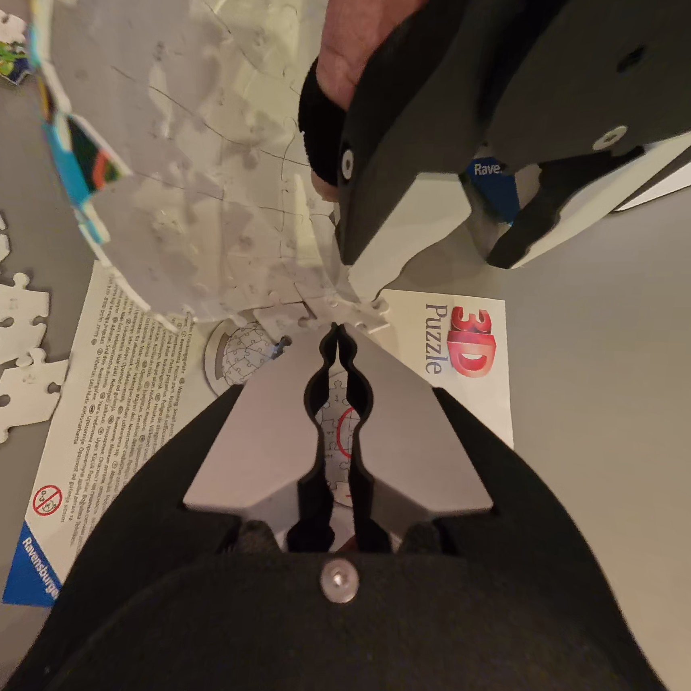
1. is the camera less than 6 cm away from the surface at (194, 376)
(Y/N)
N
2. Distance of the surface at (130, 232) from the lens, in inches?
3.5 in
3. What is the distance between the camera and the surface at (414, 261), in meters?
0.176 m
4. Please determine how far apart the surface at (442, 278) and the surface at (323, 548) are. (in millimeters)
141 mm
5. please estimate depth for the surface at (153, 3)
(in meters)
0.076 m
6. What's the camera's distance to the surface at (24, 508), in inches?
5.1 in
